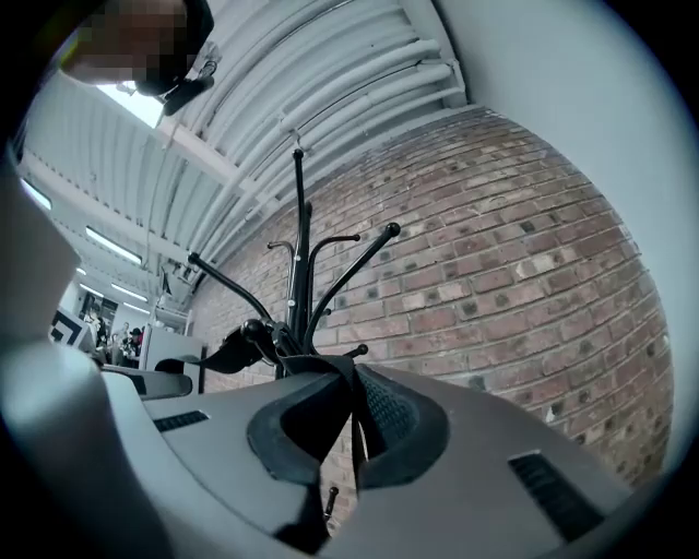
how far apart the surface at (466, 342) and the rack near (297, 252)
Options: 42.4 centimeters | 93.0 centimeters | 62.8 centimeters
42.4 centimeters
Compare the depth of the rack near (297, 252) and the surface at (389, 212); which is closer to the camera?
Options: the rack near (297, 252) | the surface at (389, 212)
the rack near (297, 252)
Estimate the real-world distance between the surface at (330, 157) and the surface at (389, 212).
Options: 72.9 centimeters | 45.1 centimeters
72.9 centimeters
